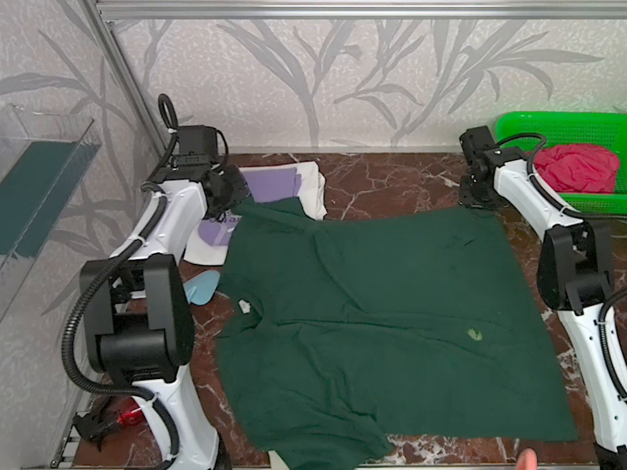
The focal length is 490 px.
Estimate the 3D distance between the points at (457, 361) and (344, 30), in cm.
70.1
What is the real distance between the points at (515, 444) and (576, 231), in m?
0.38
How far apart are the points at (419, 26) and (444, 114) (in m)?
0.25
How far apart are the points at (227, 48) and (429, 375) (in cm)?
78.8
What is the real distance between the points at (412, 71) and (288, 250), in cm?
48.9
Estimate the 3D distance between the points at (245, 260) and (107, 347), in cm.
50.7
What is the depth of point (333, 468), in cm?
76.6
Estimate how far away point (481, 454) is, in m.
0.80
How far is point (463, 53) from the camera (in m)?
1.08
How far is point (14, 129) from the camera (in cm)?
78.3
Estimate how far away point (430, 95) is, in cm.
117.4
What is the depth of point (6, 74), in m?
0.77
